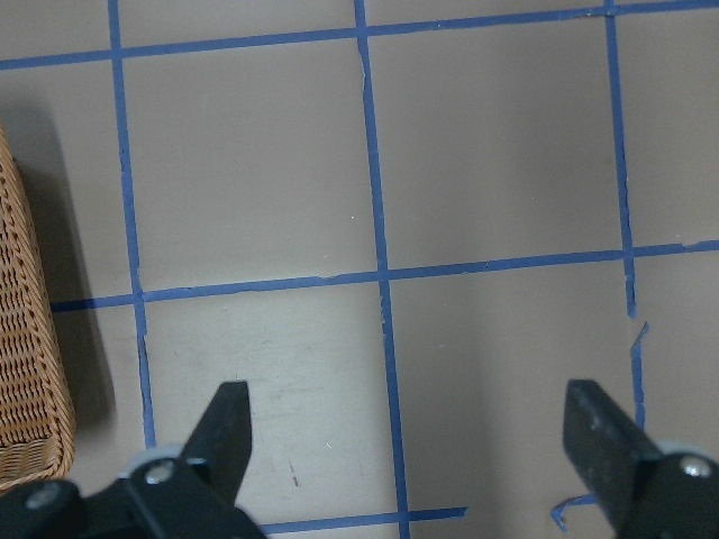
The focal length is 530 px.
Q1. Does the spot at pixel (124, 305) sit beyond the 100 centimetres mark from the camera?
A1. No

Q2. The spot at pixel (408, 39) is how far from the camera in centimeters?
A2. 51.0 centimetres

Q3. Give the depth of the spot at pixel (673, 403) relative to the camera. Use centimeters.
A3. 51.8 centimetres

